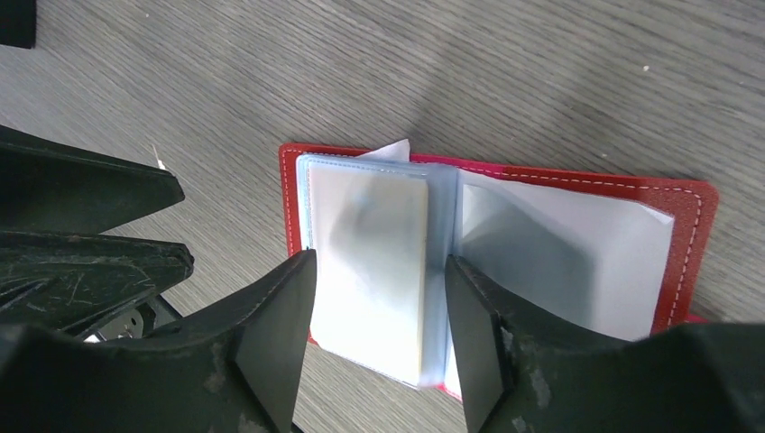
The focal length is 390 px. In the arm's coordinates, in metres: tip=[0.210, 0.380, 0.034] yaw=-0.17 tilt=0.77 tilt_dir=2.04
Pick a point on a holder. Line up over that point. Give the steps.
Holder: pixel (559, 253)
Spot straight below the gripper: (376, 262)
Gap right in the image ~ 0.062 m
Gap up in the image ~ 0.011 m
Image right, in the arm's axes = (cos(yaw), sin(yaw)) = (cos(-0.17), sin(-0.17)) = (0.986, -0.169)
Image up, in the arm's axes = (-sin(yaw), cos(yaw)) = (0.169, 0.986)
Move = gap right * image right + gap up * image up = 0.062 * (0.986, -0.169) + 0.011 * (0.169, 0.986) = (0.063, 0.000) m
Goal = tip + move = (0.210, 0.380) + (0.063, 0.000) = (0.273, 0.380) m
Length of the move = sqrt(0.063**2 + 0.000**2) = 0.063 m
Lined up before moving (within 0.02 m)? 0.063 >= 0.02, so no
